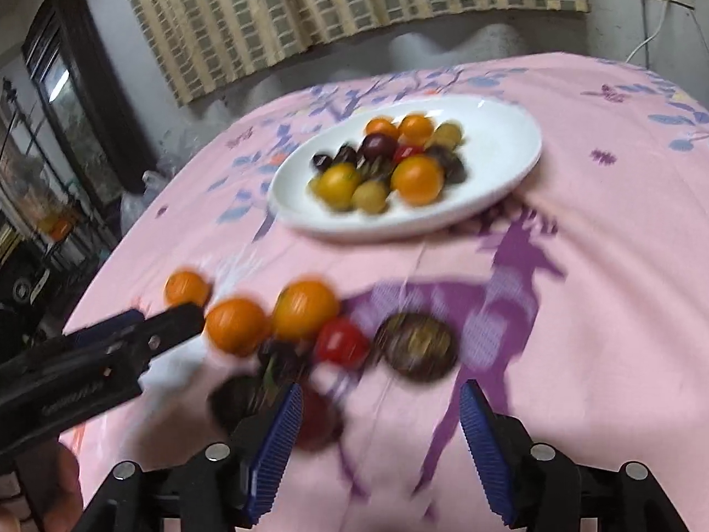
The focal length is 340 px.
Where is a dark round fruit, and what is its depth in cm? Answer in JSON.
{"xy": [378, 143], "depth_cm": 28.2}
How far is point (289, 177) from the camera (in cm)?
32.2
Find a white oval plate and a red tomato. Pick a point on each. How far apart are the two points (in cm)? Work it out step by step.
White oval plate: at (500, 148), depth ≈ 27.8 cm
Red tomato: at (341, 344), depth ≈ 17.2 cm
Offset across the image ≈ 20.9 cm
Depth offset = 27.8 - 17.2 = 10.6 cm
Total distance = √(offset across the image² + depth offset²) = √(20.9² + 10.6²) = 23.4 cm
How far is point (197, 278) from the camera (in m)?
0.263
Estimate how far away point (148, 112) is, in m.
1.116
